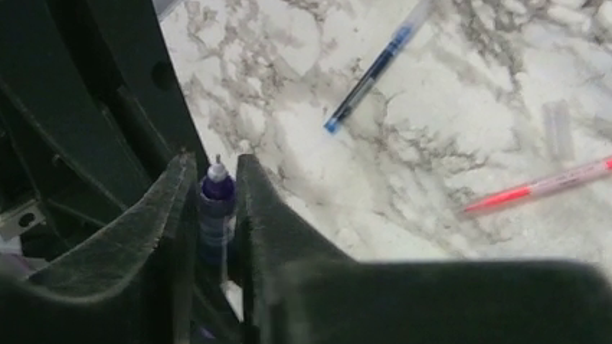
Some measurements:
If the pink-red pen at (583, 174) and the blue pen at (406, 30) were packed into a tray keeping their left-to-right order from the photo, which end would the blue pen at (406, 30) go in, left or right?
left
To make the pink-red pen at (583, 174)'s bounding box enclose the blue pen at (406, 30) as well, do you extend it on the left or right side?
left
